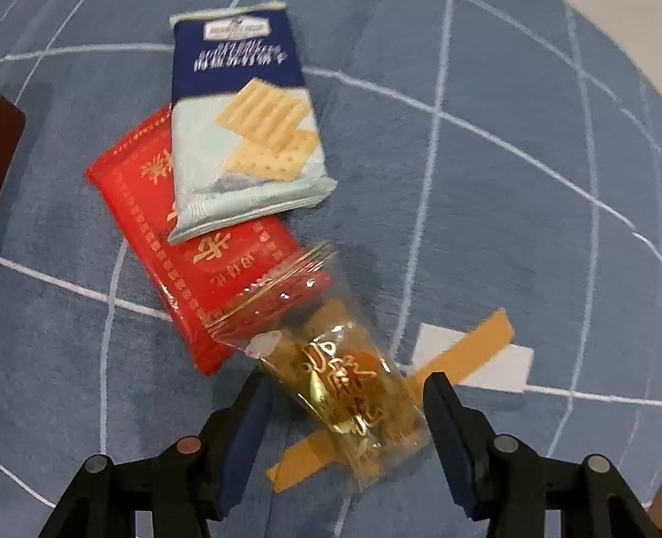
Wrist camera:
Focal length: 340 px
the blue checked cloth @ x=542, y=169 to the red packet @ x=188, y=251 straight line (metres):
0.190
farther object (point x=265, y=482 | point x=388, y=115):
point x=388, y=115
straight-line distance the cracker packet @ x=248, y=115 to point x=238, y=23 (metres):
0.060
